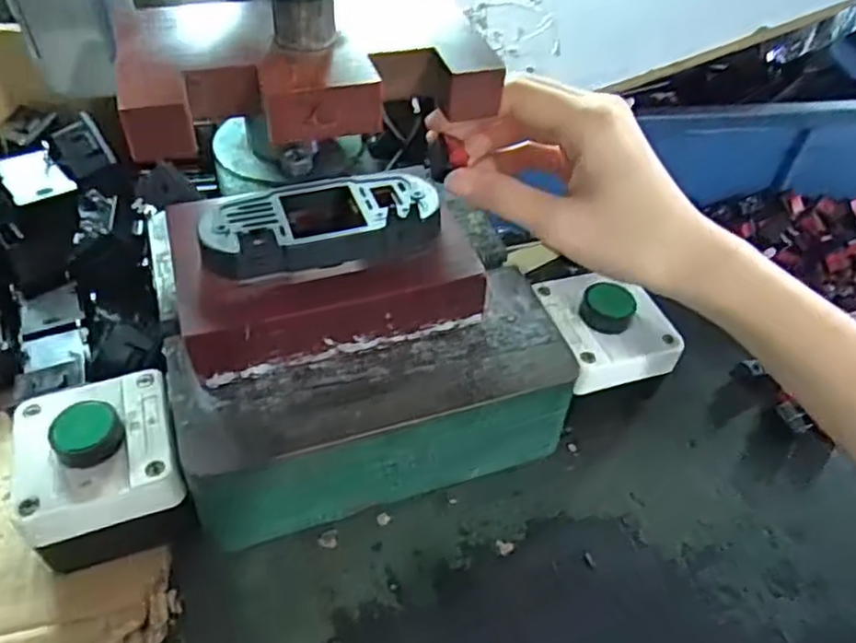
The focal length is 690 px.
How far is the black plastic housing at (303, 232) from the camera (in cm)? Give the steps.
Opposite edges: (198, 243), (439, 206)
True span: about 11.9 cm
Apparent span = sqrt((439 - 198)^2 + (243 - 206)^2) = 244 px
Distance from the camera = focal length * true span / apparent span = 690 * 11.9 / 244 = 33.7 cm
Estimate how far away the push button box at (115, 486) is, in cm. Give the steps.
Opposite edges: (75, 386), (114, 559)
True span: about 8.2 cm
Apparent span = sqrt((114 - 75)^2 + (559 - 386)^2) = 177 px
Distance from the camera = focal length * true span / apparent span = 690 * 8.2 / 177 = 32.0 cm
